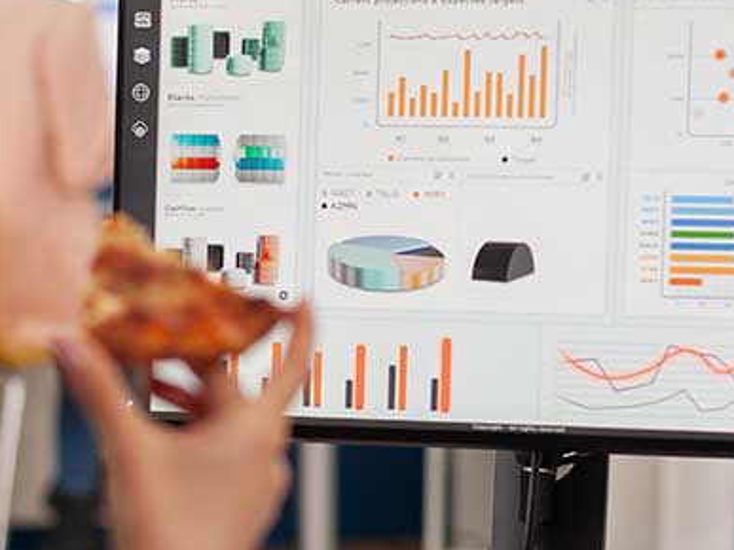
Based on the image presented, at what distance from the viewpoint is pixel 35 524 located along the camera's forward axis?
5082 mm

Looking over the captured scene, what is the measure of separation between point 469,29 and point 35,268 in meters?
2.71

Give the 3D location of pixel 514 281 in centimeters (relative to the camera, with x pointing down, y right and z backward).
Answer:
(0, 9, -143)

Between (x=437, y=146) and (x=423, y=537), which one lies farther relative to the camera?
(x=423, y=537)

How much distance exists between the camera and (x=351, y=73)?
1450 millimetres

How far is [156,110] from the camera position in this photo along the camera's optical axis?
1.46 meters

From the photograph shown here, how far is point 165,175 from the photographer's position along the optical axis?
146 centimetres

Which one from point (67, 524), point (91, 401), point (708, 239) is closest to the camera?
point (91, 401)

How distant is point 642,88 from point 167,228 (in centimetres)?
31

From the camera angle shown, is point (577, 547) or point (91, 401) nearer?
point (91, 401)

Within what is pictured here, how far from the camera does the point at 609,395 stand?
1.43 meters

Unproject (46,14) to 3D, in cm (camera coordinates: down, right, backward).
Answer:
(-46, -56, -404)

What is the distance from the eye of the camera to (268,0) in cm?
145

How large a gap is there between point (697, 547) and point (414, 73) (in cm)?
318

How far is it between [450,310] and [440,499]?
10.6ft

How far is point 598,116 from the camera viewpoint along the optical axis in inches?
56.0

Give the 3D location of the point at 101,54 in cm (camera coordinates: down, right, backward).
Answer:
(-40, -47, -414)

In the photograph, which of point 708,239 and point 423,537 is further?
point 423,537

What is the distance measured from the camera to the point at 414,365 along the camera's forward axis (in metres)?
1.44

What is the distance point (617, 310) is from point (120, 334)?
0.48 m

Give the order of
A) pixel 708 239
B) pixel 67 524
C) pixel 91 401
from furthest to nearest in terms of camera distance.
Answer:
1. pixel 67 524
2. pixel 708 239
3. pixel 91 401

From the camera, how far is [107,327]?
1.02 m

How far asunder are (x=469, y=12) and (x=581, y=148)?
0.35 ft
